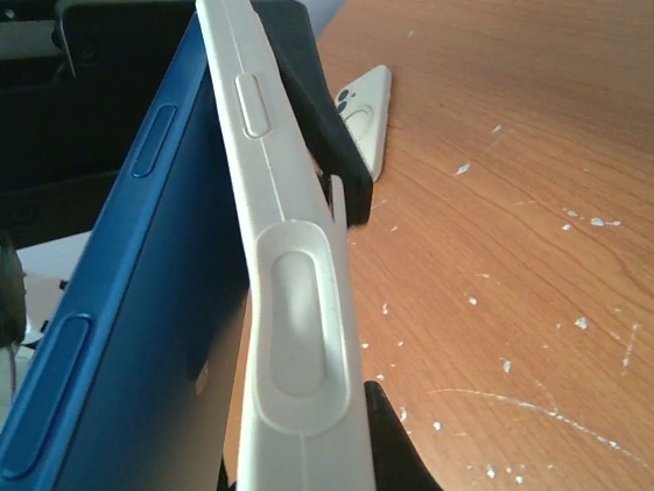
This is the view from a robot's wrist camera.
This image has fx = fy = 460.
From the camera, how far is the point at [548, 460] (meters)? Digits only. 0.220
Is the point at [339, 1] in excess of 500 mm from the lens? Yes.
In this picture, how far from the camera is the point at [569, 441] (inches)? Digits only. 8.5
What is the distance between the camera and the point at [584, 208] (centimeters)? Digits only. 26.1
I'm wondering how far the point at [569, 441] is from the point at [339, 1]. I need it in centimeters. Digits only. 70.8
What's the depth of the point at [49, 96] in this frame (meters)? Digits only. 0.129
